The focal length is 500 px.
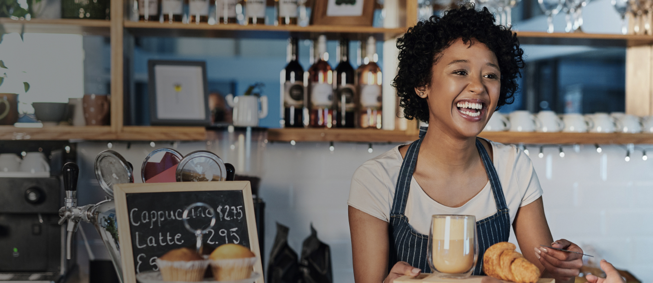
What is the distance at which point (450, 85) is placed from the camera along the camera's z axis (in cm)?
125

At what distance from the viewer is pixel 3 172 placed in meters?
1.75

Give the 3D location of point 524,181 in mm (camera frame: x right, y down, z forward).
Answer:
(553, 112, 1382)

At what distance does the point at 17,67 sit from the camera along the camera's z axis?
2084 millimetres

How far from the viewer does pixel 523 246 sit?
137 centimetres

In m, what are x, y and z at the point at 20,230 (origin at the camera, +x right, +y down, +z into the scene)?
(-1.06, 0.31, 1.71)

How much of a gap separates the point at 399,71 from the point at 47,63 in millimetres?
1586

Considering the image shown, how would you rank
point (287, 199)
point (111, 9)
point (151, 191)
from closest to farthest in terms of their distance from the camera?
point (151, 191), point (111, 9), point (287, 199)

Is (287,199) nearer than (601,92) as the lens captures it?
Yes

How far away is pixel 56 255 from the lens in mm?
1729

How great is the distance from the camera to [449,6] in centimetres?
209

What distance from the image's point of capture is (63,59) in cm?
219

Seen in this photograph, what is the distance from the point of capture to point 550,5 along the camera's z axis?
208cm

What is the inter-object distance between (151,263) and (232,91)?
6.09 meters

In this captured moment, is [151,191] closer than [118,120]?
Yes

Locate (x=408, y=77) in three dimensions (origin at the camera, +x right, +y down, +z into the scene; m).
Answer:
(0.24, -0.19, 1.44)

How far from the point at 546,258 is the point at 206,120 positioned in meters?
1.31

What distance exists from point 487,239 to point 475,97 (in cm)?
39

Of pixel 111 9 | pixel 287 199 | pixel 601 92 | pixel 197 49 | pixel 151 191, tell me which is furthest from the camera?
pixel 197 49

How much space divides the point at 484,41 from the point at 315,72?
848mm

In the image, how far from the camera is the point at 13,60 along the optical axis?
205cm

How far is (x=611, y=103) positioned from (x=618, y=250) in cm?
313

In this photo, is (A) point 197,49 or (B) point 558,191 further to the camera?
(A) point 197,49
